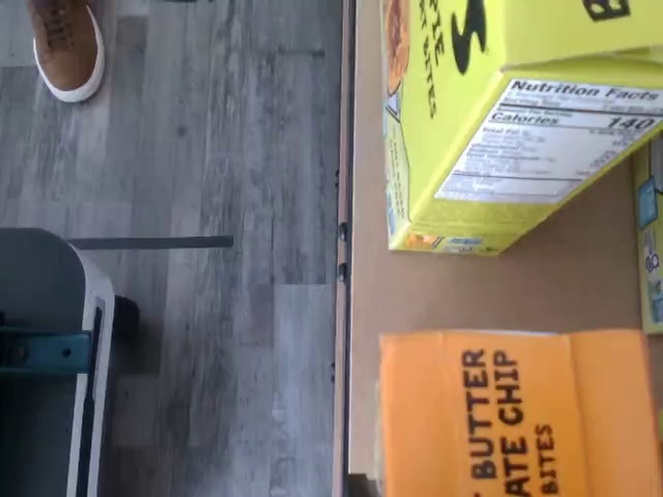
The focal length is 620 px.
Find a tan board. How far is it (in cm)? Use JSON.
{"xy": [518, 285], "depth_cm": 27.1}
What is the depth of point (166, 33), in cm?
111.9
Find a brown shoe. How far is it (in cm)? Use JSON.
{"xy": [64, 46], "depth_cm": 104.1}
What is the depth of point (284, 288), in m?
1.000
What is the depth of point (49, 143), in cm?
106.7
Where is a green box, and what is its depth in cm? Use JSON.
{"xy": [488, 134], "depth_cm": 15.8}
